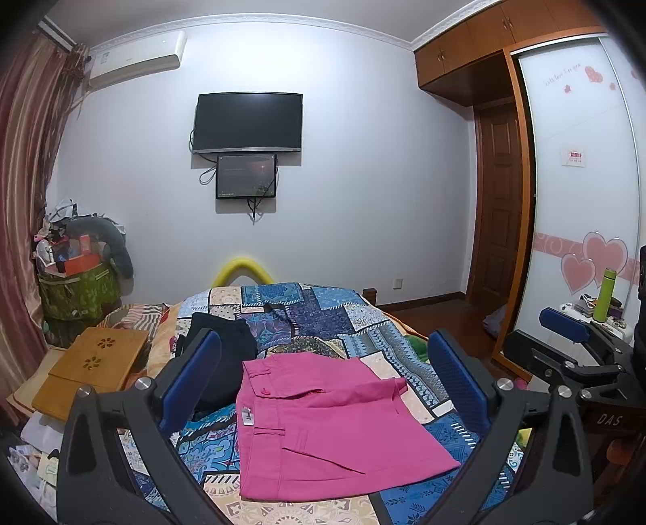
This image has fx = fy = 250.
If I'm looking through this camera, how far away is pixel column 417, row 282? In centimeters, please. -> Roughly 216.7 cm
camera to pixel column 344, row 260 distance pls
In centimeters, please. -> Roughly 188.2 cm
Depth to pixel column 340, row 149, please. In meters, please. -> Roughly 1.674 m
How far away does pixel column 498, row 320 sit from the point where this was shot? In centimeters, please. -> Roughly 148.4 cm
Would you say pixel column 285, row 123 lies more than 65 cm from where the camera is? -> Yep
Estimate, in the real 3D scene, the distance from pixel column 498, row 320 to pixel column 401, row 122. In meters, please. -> Roughly 1.744 m
